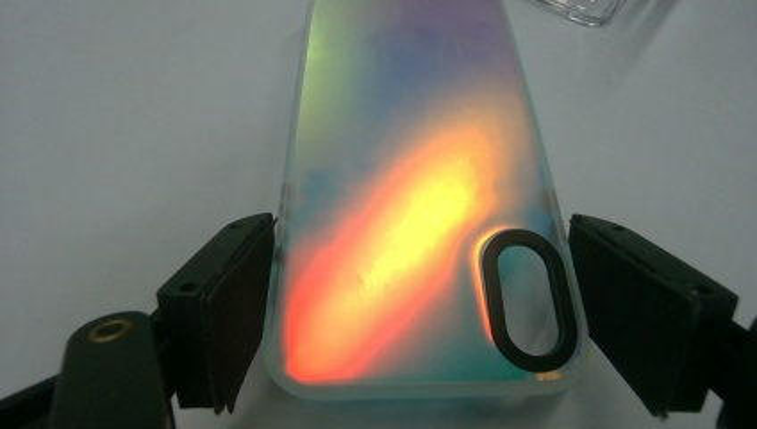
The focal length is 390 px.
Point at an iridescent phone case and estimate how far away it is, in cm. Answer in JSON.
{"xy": [418, 204], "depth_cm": 8.9}
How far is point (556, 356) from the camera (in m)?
0.074
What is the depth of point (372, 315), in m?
0.077
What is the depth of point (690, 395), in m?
0.063
